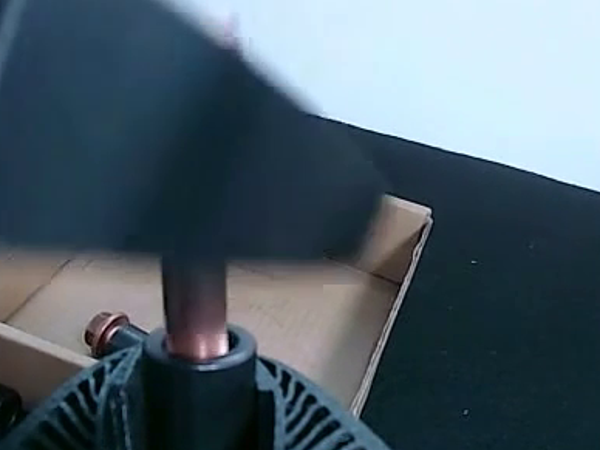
Depth of the spot at pixel [47, 294] from the viewer? Use cm. Number only.
29.8
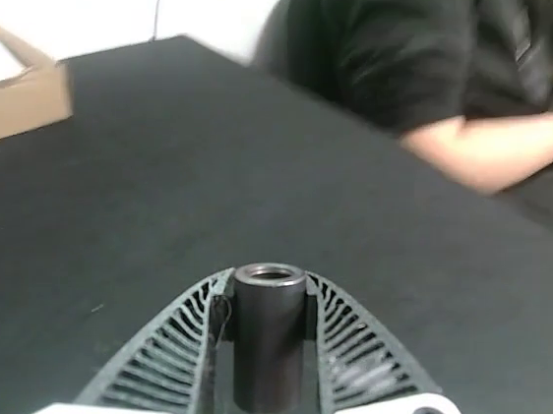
Depth of the spot at pixel [257, 310] from the viewer? Use cm. Number only.
11.9
